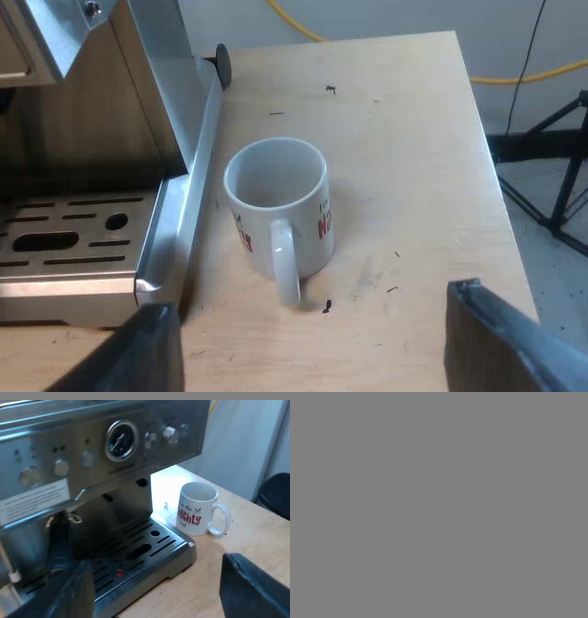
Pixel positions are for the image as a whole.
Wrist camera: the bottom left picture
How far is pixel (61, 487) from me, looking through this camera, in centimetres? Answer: about 27.4 cm
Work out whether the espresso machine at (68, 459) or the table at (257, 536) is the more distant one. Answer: the table
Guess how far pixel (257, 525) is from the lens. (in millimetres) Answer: about 652 mm
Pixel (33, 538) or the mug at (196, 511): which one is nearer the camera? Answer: pixel (33, 538)
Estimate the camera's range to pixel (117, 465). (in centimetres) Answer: about 31.1 cm
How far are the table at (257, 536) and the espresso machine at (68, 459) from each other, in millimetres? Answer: about 491 mm
